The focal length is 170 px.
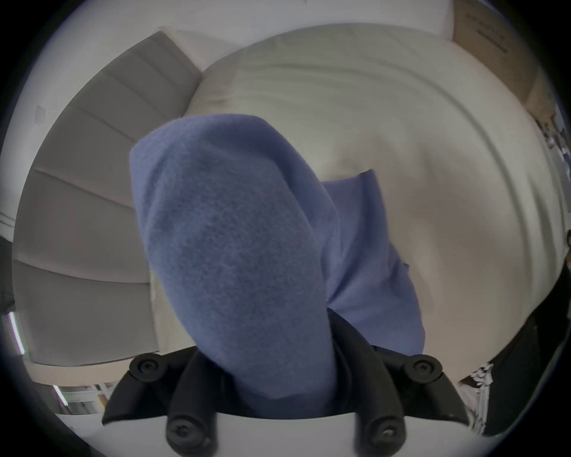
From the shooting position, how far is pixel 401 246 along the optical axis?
0.522 feet

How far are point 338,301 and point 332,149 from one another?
19.0 cm

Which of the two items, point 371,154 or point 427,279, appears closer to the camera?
point 427,279

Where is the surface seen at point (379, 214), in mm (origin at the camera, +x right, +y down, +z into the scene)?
(105, -17, 171)

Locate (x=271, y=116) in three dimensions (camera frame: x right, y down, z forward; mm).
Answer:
(-25, -201, 258)

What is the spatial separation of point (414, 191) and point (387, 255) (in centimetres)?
8.7

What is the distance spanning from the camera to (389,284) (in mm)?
157

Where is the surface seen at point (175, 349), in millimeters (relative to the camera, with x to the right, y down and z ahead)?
(-225, 245, 237)

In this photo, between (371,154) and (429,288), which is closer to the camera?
(429,288)

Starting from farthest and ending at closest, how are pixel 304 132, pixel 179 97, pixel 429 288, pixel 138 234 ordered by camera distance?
pixel 179 97 → pixel 138 234 → pixel 304 132 → pixel 429 288

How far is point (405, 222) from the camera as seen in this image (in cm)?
16.2

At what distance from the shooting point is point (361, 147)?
19.5 centimetres

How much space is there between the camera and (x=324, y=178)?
204 millimetres

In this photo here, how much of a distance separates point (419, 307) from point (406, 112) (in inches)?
11.01

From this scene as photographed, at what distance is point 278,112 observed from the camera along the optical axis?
0.255 metres

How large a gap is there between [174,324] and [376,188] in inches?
15.87

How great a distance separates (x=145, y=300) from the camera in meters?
0.264

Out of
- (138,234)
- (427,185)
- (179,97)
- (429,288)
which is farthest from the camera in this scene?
(179,97)

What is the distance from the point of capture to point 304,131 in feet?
0.750

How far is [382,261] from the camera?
0.526ft

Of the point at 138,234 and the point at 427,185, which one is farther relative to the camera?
the point at 138,234

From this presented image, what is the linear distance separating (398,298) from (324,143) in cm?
21.8

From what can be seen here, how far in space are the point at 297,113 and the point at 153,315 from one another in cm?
50.0
